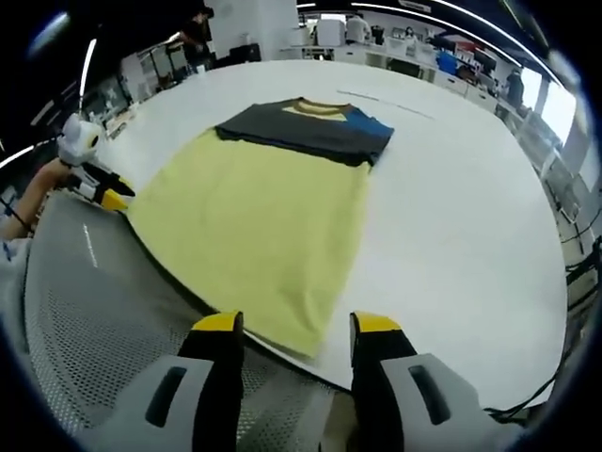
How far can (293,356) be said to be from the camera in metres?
0.141

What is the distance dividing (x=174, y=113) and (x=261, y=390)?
809 mm

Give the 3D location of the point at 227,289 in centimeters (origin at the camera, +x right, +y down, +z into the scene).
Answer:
(-6.7, 6.0, 17.7)

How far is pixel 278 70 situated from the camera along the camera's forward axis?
2.326ft

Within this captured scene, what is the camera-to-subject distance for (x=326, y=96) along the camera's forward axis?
17.32 inches

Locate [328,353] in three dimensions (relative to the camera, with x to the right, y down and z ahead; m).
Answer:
(0.026, 0.104, 0.139)

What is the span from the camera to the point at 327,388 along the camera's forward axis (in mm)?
124

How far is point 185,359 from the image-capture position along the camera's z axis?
55mm

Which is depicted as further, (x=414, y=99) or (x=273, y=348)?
(x=414, y=99)

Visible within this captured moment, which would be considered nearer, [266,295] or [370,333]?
[370,333]

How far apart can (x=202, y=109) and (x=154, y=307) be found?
1.865 ft

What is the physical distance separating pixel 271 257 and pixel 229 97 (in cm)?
58.5

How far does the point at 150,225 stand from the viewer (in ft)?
0.770

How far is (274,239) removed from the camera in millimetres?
205

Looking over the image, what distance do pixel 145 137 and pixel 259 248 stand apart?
61.1 cm

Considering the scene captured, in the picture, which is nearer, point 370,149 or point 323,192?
point 323,192

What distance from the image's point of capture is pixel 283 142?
303 millimetres
